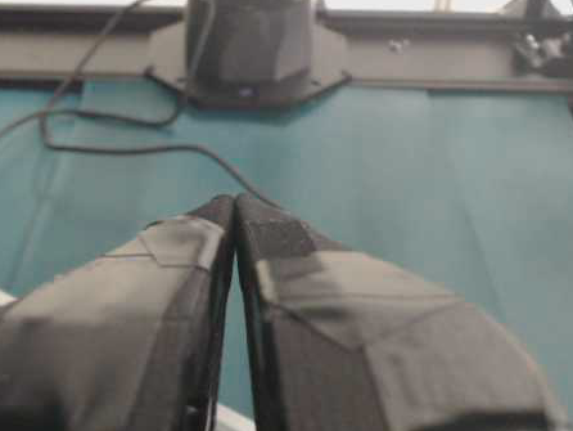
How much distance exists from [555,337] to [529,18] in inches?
19.89

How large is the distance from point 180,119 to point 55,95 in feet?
0.41

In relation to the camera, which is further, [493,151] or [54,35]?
[54,35]

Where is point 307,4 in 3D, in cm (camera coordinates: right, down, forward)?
(2.0, -19.8, 76.3)

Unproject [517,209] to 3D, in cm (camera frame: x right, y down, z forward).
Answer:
(18.3, -0.5, 66.0)

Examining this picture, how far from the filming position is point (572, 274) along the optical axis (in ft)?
1.96

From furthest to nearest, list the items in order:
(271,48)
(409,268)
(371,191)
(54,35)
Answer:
(54,35) > (271,48) > (371,191) > (409,268)

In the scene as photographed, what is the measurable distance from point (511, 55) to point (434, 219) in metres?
0.33

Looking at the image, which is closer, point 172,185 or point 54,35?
point 172,185

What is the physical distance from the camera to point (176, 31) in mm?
864

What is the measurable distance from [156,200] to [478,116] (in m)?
0.32

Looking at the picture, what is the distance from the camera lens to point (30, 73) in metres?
0.80

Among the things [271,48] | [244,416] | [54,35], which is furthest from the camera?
[54,35]

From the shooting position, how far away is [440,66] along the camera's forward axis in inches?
33.90

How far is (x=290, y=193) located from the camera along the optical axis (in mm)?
660

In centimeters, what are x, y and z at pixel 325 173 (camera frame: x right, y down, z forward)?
(3.3, -3.5, 68.6)

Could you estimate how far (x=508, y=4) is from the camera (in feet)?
3.16

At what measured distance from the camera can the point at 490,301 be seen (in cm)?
57.0

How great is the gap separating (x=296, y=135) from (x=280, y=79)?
0.252ft

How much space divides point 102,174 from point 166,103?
0.13m

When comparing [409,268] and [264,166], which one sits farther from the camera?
[264,166]

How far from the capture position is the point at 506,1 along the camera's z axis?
965 mm

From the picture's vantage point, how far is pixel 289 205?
647 millimetres
